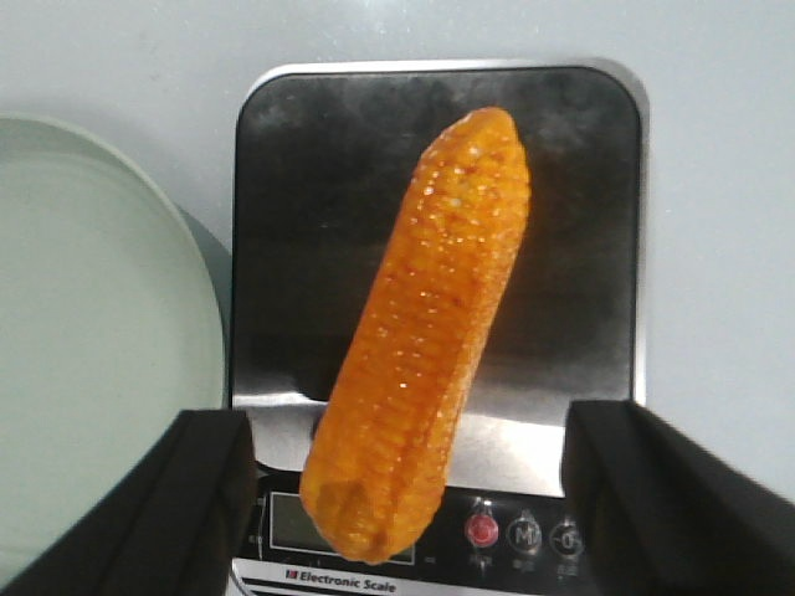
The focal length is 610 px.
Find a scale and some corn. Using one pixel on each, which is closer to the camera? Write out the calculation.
Scale: at (332, 135), depth ~ 21.3 cm
Corn: at (374, 478), depth ~ 17.0 cm
Comparison: 17.0 < 21.3
Answer: corn
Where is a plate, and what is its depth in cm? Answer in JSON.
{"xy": [112, 338], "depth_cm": 26.2}
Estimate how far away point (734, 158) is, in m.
0.228
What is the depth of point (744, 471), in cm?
22.6
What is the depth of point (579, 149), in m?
0.200
